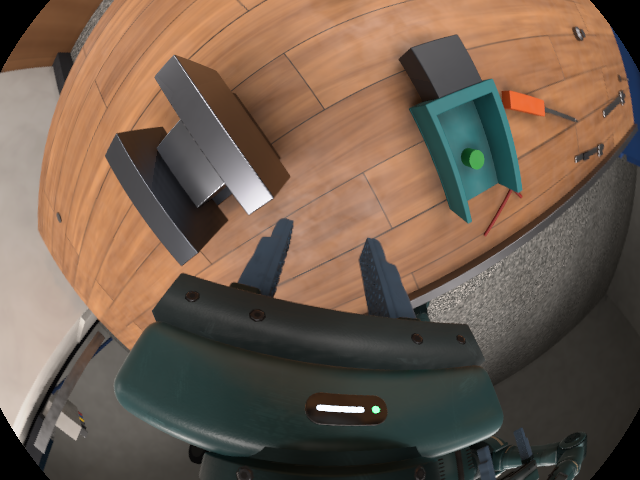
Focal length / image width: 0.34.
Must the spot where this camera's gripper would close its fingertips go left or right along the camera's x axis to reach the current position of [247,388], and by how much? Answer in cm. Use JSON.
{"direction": "left", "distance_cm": 2.1}

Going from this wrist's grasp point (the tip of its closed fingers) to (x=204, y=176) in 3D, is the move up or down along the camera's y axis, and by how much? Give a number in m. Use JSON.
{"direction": "up", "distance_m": 0.081}

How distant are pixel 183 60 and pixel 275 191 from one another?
18.7 cm

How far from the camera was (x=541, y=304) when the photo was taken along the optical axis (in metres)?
1.723

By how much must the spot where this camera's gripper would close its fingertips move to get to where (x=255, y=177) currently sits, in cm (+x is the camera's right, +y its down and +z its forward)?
(-6.7, -6.0, 4.2)

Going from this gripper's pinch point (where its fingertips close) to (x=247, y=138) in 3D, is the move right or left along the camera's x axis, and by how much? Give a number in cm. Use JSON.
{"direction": "left", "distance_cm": 8.5}

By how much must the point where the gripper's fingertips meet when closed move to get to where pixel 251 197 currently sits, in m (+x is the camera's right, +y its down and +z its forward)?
(-0.073, -0.042, 0.052)

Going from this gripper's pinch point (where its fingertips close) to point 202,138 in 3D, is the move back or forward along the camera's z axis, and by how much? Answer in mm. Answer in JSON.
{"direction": "forward", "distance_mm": 23}

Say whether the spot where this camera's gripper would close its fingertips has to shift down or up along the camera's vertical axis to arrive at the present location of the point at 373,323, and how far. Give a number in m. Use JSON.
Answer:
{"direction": "down", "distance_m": 0.026}

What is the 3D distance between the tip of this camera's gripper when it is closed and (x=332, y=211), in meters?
0.232

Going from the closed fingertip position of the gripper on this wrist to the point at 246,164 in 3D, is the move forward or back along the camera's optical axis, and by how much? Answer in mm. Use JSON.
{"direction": "forward", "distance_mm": 36}

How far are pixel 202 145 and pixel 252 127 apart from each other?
0.285ft

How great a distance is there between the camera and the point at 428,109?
0.740 ft

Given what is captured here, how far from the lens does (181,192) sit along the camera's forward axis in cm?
25.1

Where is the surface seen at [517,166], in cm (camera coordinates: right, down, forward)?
(33.1, -12.3, 24.3)

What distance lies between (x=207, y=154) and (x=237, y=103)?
10.8cm

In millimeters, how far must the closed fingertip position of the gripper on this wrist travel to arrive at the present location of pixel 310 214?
236

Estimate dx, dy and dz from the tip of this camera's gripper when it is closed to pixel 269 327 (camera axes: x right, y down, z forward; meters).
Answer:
(-0.019, 0.023, -0.098)

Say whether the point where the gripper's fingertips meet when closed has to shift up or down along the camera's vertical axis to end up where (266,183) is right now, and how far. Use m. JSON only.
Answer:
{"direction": "up", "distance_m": 0.056}

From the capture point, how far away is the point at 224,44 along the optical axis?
235 mm
